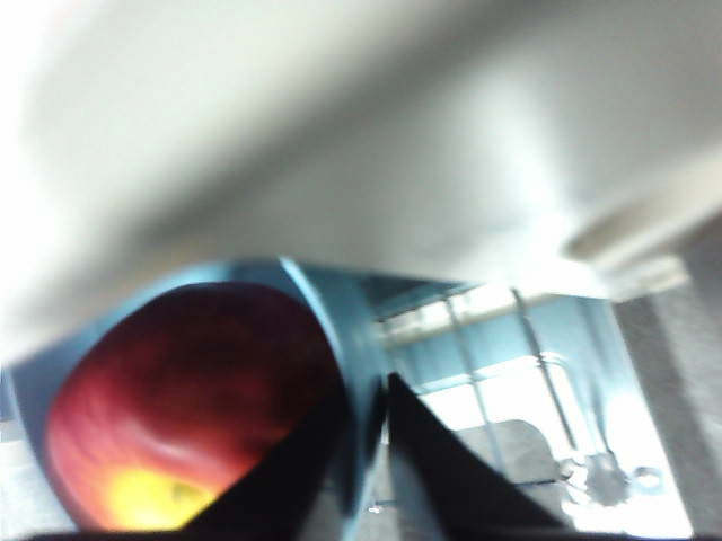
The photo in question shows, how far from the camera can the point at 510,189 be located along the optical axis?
87mm

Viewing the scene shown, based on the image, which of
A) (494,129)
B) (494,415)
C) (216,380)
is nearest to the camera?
(494,129)

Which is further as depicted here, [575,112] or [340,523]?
[340,523]

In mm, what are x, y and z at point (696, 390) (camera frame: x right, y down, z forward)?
(116, 43, 181)

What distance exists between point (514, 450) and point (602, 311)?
0.223 ft

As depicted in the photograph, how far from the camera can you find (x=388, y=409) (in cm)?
10.6

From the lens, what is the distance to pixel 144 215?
0.203 feet

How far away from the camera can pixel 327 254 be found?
9.3 cm

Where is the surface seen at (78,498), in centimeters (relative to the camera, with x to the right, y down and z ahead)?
(-6.4, 5.0, 11.1)

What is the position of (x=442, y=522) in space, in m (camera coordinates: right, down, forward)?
(0.010, 0.033, 0.067)

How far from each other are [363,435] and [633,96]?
2.93 inches

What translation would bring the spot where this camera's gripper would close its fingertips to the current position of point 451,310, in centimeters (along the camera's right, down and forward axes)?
(3.3, -1.2, 8.6)

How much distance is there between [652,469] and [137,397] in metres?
0.180

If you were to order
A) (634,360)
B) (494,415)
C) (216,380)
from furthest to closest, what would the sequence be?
(494,415)
(634,360)
(216,380)

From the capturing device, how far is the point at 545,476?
8.18 inches

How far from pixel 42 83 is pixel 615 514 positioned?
0.719ft

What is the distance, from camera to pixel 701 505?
177 mm

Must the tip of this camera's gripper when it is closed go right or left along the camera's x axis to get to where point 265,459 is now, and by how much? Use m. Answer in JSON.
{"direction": "left", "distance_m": 0.018}

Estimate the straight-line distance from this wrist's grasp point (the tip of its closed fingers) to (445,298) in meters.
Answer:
0.093

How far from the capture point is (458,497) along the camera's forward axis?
72 millimetres

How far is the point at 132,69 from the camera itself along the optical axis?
0.044m

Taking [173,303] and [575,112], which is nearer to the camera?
[575,112]

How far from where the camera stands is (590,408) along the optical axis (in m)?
0.198

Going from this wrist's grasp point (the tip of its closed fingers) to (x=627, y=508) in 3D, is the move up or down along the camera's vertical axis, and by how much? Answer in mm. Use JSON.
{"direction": "down", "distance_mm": 60}

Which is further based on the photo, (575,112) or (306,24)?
(575,112)

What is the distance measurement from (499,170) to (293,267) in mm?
40
